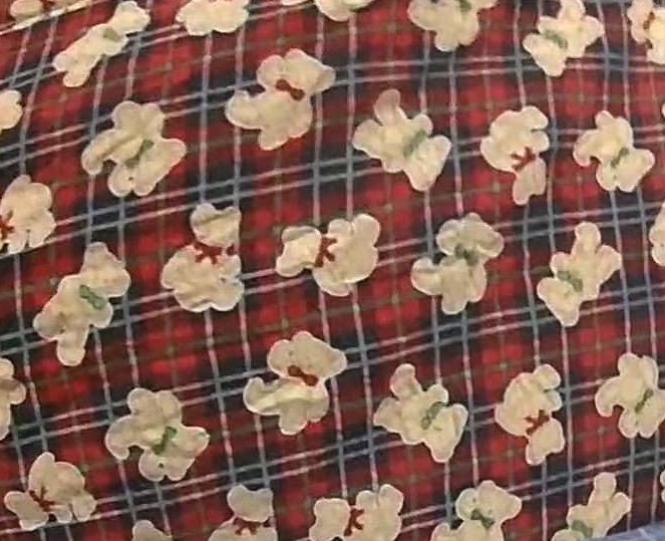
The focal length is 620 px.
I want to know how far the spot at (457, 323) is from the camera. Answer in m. 0.461 m.
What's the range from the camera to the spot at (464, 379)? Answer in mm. Depth: 461 mm.
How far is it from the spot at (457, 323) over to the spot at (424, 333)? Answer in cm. My estimate is 2.8 cm.
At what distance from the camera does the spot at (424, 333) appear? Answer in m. That's 0.456 m.
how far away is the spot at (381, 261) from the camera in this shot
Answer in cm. Around 45.1 cm.
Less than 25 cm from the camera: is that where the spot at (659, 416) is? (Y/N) N
